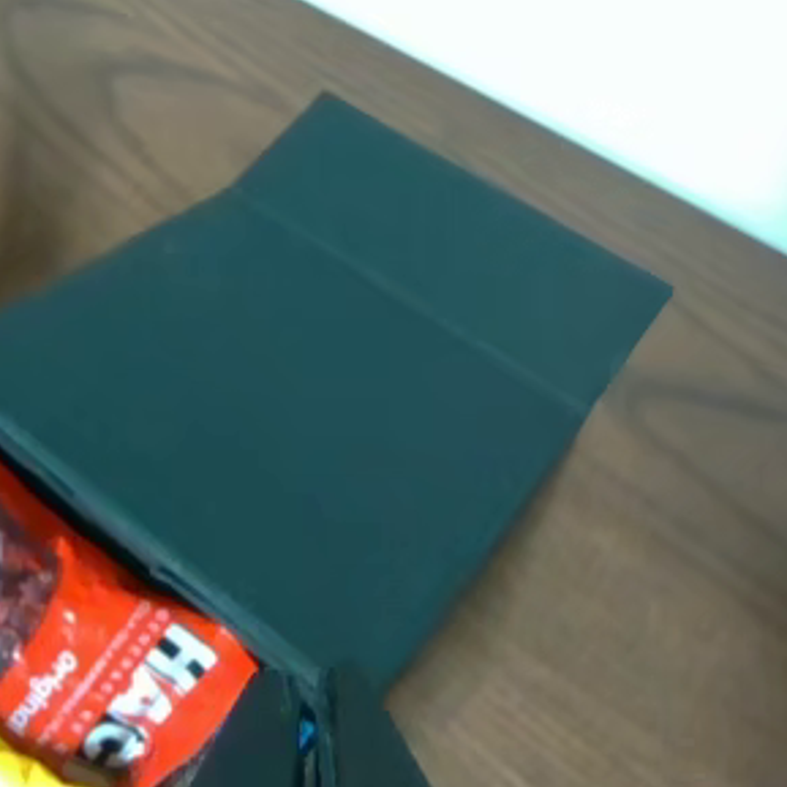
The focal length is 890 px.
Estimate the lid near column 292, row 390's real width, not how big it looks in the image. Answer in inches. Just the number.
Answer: 7.8
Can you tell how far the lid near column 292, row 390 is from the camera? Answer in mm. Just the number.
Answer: 347
